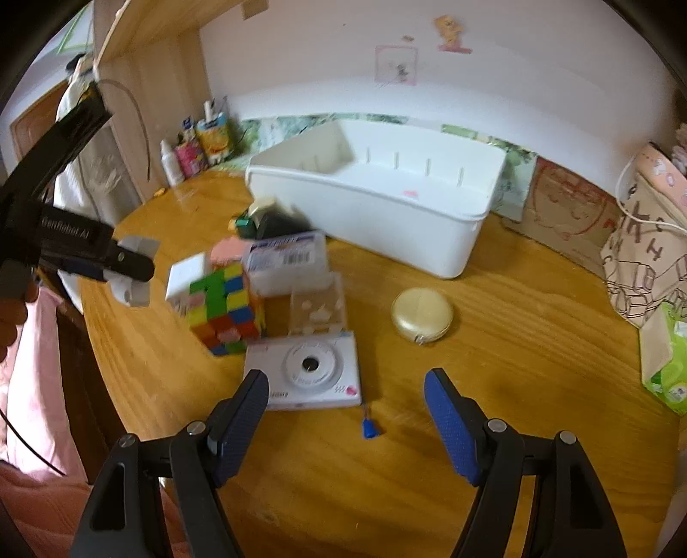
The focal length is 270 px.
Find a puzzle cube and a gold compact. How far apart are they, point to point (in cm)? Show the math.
Puzzle cube: at (226, 307), depth ≈ 18.8 cm
Gold compact: at (423, 316), depth ≈ 21.8 cm
Gap across the image ≈ 15.7 cm
Depth gap = 21.8 - 18.8 = 3.0 cm
Straight-line distance = √(gap across the image² + depth gap²) = √(15.7² + 3.0²) = 16.0 cm
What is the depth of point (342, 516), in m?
0.137
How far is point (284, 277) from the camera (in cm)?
24.2
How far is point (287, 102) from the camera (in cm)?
43.7
